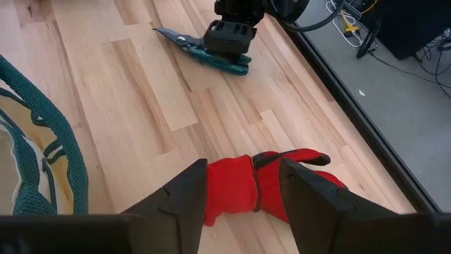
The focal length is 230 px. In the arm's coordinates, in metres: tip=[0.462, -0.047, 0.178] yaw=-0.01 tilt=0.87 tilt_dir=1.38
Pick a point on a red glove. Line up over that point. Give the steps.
Red glove: at (232, 192)
Going straight down, the gripper lands at: (199, 217)
Offset right in the image: about 0.030 m
Offset up in the image: about 0.020 m
Image right, in the arm's axes = (cos(yaw), sin(yaw)) = (cos(-0.01), sin(-0.01)) = (1.000, -0.010)
Image up, in the arm's axes = (-sin(yaw), cos(yaw)) = (0.010, 1.000)
Move = offset right * image right + offset up * image up = 0.030 * (1.000, -0.010) + 0.020 * (0.010, 1.000) = (0.030, 0.020) m
Goal = tip + move = (0.462, -0.047) + (0.030, 0.020) = (0.492, -0.027) m
Length of the move = sqrt(0.030^2 + 0.020^2) = 0.036 m
Already lined up (within 0.02 m)? 0.036 >= 0.02, so no
